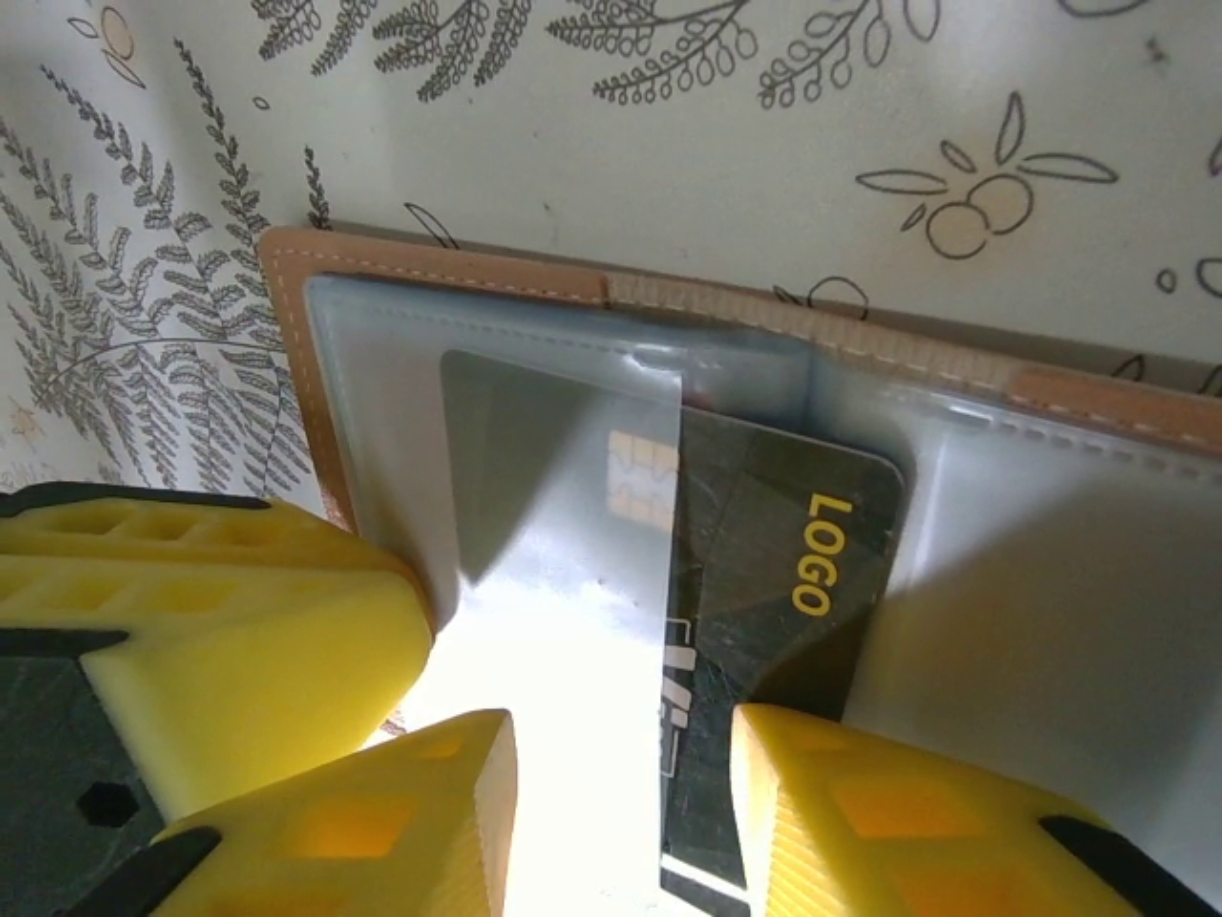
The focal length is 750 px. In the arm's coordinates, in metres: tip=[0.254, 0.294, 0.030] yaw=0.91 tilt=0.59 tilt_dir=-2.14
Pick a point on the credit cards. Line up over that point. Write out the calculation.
Credit cards: pixel (783, 556)
Spot straight below the gripper: (669, 687)
Offset right in the image ~ 0.013 m
Offset up in the image ~ 0.025 m
Image right, in the arm's axes = (cos(yaw), sin(yaw)) = (cos(0.91), sin(0.91)) = (0.614, 0.790)
Image up, in the arm's axes = (-sin(yaw), cos(yaw)) = (-0.790, 0.614)
Move = offset right * image right + offset up * image up = 0.013 * (0.614, 0.790) + 0.025 * (-0.790, 0.614) = (-0.012, 0.026) m
Target = tip + move = (0.254, 0.294) + (-0.012, 0.026) = (0.242, 0.320) m
Distance to move = sqrt((-0.012)**2 + 0.026**2) = 0.029 m
Lined up before the move (within 0.02 m)? 0.029 >= 0.02, so no
